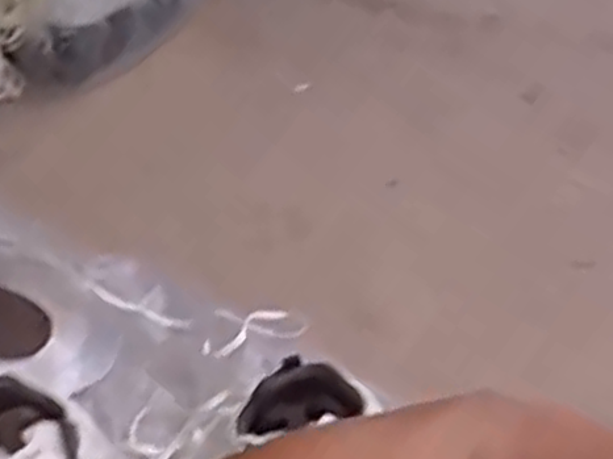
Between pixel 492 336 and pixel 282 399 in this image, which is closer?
pixel 282 399

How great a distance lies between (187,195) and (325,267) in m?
0.229

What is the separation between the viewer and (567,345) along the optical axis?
1176 mm

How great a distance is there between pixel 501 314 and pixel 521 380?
84 millimetres

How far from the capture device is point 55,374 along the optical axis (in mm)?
925

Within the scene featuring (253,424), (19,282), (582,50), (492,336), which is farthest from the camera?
(582,50)

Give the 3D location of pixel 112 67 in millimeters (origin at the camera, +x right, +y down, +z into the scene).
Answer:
(-278, -232, 1266)

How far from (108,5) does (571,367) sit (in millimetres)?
860

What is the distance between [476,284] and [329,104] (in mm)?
327

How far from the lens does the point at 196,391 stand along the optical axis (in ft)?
3.010

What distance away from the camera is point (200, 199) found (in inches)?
52.03

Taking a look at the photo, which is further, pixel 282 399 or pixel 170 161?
pixel 170 161

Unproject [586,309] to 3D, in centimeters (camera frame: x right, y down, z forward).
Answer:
(33.5, 9.4, 116.8)

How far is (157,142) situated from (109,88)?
10.5 centimetres

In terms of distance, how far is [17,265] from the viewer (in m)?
0.894

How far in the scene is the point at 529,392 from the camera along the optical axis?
1.200m

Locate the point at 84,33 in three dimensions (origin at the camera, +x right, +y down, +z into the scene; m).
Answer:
(-0.312, -0.276, 1.234)

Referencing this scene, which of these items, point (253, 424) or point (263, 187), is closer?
point (253, 424)

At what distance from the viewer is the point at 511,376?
3.954ft

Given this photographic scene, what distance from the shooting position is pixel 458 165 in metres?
1.272

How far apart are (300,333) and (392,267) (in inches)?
9.76

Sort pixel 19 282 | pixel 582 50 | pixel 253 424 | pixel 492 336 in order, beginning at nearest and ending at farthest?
pixel 253 424 < pixel 19 282 < pixel 492 336 < pixel 582 50

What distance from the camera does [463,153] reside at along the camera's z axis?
50.49 inches
